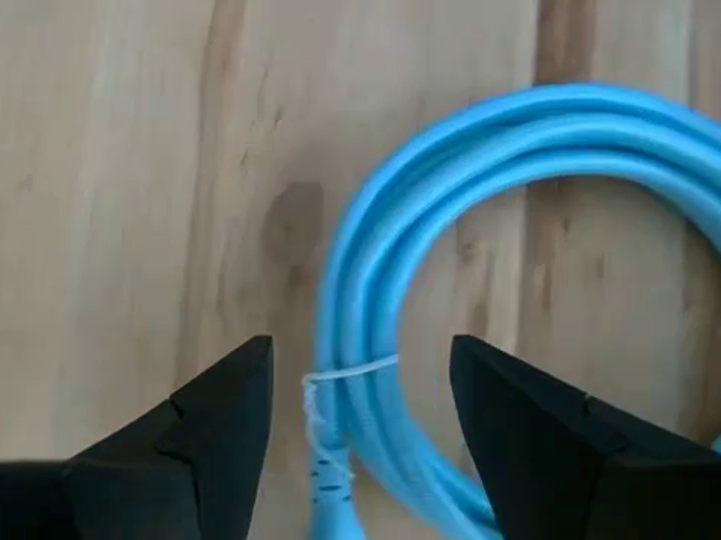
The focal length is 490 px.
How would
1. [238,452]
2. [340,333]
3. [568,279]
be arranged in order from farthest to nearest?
1. [568,279]
2. [340,333]
3. [238,452]

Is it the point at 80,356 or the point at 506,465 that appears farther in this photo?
the point at 80,356

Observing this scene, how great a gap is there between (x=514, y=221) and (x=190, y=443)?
4.30 inches

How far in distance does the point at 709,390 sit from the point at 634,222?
0.160ft

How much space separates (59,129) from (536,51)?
0.475 ft

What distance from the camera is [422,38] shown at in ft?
0.48

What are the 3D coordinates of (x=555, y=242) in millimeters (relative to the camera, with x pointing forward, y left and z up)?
(140, -54, 8)

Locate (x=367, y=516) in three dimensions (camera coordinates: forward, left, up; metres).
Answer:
(0.130, -0.002, -0.066)

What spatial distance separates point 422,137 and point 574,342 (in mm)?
69

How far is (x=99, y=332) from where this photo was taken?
0.441ft

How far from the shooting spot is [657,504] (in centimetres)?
5.2

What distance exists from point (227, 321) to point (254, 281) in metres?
0.01

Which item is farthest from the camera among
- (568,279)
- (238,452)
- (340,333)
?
(568,279)

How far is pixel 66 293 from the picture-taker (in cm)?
13.5

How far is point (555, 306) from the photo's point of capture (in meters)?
0.14

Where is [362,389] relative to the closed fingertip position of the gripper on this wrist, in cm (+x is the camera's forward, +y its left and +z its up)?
(0.5, 0.2, -0.9)

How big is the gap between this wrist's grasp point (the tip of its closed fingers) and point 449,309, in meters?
0.04

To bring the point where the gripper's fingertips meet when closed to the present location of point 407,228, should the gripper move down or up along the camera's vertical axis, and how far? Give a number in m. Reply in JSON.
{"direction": "up", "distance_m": 0.029}

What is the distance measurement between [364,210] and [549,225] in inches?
2.16

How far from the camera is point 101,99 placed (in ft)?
0.47

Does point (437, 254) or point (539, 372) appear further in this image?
point (437, 254)

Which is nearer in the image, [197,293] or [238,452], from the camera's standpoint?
[238,452]

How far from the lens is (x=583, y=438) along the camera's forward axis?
0.06m

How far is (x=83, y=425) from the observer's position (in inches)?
5.17

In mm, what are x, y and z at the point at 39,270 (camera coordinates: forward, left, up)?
(136, 94, 0)

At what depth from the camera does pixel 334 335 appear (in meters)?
0.12

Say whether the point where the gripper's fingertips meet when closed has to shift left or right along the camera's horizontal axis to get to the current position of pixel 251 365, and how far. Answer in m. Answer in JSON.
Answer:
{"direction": "left", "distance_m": 0.022}
